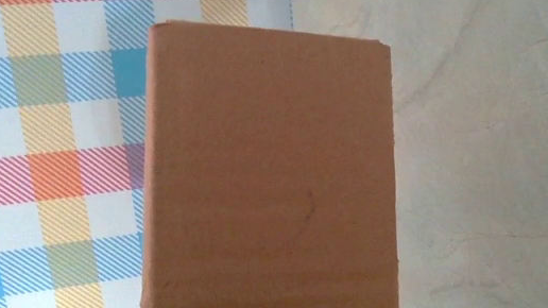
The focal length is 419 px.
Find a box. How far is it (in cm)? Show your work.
Pixel: (271, 240)
Opposite edges: (144, 237), (396, 237)
Span in the image = 396 − 144 = 252 px
Actual span ≈ 4.4 cm
Depth = focal length × actual span / span in the image = 419 × 4.4 / 252 = 7.3 cm
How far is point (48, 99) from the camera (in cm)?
75.4
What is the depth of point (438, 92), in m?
0.36
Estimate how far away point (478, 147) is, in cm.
31.9
